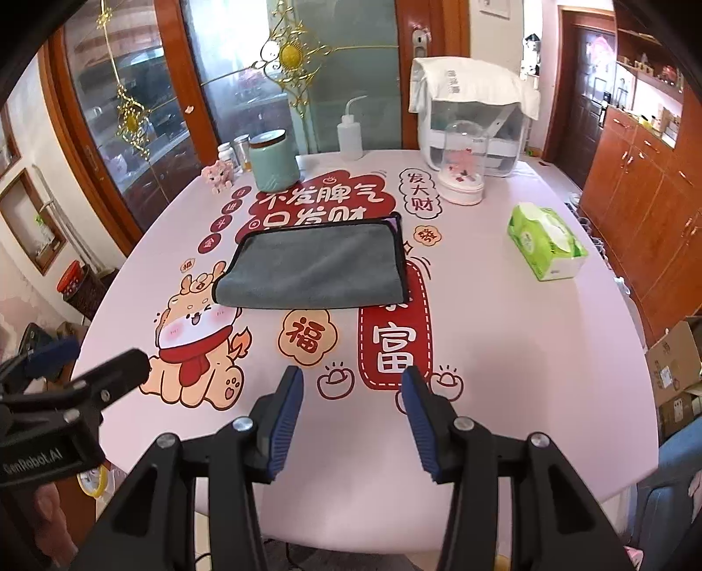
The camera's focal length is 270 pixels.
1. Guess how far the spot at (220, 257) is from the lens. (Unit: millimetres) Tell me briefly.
Looks like 476 millimeters.
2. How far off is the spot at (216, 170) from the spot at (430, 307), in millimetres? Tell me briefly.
Straight line: 661 millimeters.
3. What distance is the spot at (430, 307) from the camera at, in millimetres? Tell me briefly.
The camera is 363 millimeters from the spot at (430, 307).
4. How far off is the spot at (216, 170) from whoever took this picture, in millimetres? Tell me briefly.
It's roughly 611 millimeters from the lens.
